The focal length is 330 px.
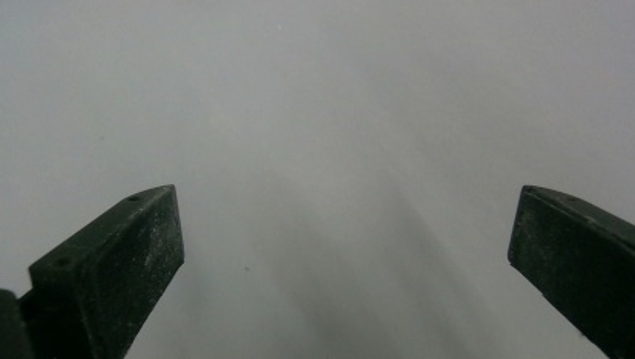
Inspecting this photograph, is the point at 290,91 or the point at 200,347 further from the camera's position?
the point at 290,91

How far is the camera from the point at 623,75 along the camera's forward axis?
14.6cm

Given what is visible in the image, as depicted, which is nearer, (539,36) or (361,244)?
(361,244)

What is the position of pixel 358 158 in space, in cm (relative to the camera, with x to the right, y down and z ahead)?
(1.6, -0.8, 13.4)

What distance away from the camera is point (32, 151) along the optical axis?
0.132 metres

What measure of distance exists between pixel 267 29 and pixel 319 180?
73mm

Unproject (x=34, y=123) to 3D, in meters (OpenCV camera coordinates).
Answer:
(-0.115, -0.023, 0.135)

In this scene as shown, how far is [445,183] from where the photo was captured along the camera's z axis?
132mm

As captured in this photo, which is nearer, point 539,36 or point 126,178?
point 126,178

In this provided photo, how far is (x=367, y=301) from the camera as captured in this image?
0.120 m

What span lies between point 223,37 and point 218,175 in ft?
0.207

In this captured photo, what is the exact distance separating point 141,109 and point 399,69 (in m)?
0.110

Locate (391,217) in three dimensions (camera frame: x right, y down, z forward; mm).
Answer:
(29, 14, 128)

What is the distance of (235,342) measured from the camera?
0.116 m

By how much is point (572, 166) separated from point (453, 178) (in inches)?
2.01

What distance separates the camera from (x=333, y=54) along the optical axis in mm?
145

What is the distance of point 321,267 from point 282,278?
0.048ft

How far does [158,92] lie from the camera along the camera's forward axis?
0.140 metres

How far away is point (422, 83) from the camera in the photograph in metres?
0.143

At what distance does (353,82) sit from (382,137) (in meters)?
0.027

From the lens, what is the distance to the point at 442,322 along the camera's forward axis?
0.120 m
